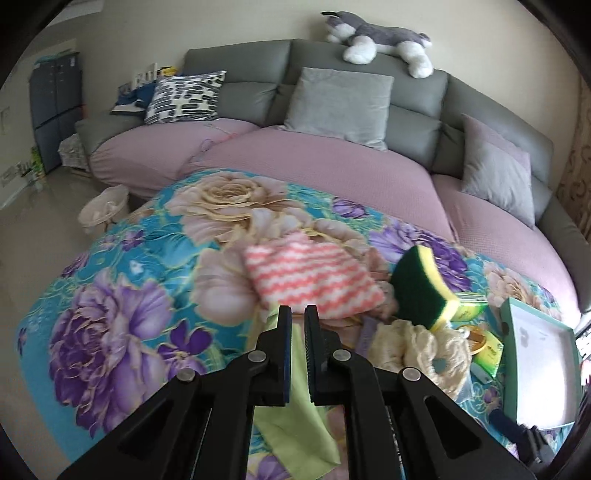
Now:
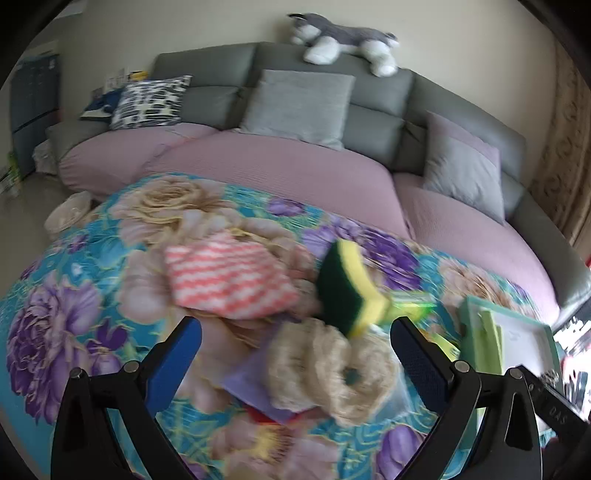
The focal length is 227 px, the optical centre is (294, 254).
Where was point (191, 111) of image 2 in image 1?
[228, 107]
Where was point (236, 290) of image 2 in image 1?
[326, 291]
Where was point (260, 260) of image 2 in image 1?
[343, 262]
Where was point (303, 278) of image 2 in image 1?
[382, 280]
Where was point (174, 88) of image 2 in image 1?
[210, 83]
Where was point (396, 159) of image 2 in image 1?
[434, 161]
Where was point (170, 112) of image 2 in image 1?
[207, 107]
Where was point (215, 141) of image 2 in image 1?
[261, 138]
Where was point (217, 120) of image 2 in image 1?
[257, 117]
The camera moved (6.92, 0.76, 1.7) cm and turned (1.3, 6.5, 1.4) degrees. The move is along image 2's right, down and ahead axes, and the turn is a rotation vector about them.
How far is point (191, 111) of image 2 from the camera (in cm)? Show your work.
In image 1: (228, 107)
Lens distortion: too large to triangulate
Estimated depth ≈ 89.3 cm
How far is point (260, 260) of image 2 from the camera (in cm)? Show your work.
In image 1: (343, 262)
Lens distortion: small
Corrected for the turn = (343, 262) rotated by (-1.3, -6.5, -1.4) degrees = (317, 266)
Shift in x = 317 - 260 = 57 px
Pixels from centre = 317 - 294 = 23 px
Depth = (focal length × move right - pixels from centre × move ahead) / shift = (227 × 6.92 - 23 × 1.7) / 57 = (1570.84 - 39.1) / 57 = 1531.74 / 57 = 26.9 cm
